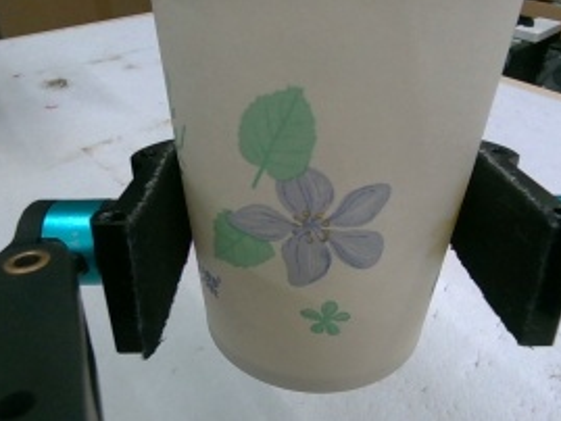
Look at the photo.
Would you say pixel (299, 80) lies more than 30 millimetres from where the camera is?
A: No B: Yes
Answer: B
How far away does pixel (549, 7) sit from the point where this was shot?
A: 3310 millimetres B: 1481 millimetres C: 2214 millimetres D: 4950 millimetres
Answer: C
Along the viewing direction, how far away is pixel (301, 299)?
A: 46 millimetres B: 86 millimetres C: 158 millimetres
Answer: B
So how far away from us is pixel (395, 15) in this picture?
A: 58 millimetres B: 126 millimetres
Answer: A
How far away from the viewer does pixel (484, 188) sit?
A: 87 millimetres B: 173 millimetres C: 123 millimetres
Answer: A
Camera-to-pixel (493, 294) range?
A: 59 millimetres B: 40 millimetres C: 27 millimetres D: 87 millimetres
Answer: D
